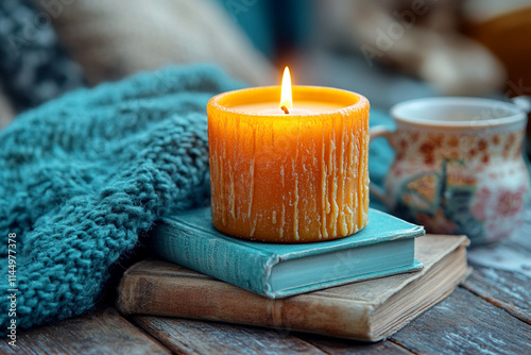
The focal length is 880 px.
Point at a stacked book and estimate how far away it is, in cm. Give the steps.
Pixel: (296, 279)
Edges: (121, 282), (468, 272)
Size in pixels = √((468 − 121)² + (282 − 272)²) = 347 px
Physical size ≈ 20.2 cm
Distance = focal length × physical size ÷ size in pixels = 880 × 20.2 ÷ 347 = 51.2 cm
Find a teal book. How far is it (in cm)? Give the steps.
Pixel: (288, 258)
Edges: (154, 250), (422, 265)
Size in pixels = √((422 − 154)² + (265 − 250)²) = 268 px
Physical size ≈ 15.5 cm
Distance = focal length × physical size ÷ size in pixels = 880 × 15.5 ÷ 268 = 50.9 cm
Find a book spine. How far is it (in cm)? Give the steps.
Pixel: (242, 307)
Edges: (119, 290), (370, 322)
Size in pixels = √((370 − 119)² + (322 − 290)²) = 253 px
Physical size ≈ 14.6 cm
Distance = focal length × physical size ÷ size in pixels = 880 × 14.6 ÷ 253 = 50.8 cm
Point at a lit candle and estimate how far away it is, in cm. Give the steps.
Pixel: (288, 164)
Edges: (209, 151), (366, 174)
Size in pixels = √((366 − 209)² + (174 − 151)²) = 159 px
Physical size ≈ 9.0 cm
Distance = focal length × physical size ÷ size in pixels = 880 × 9.0 ÷ 159 = 49.8 cm
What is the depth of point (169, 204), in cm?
54.2
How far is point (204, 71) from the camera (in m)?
0.72
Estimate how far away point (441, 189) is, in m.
0.61
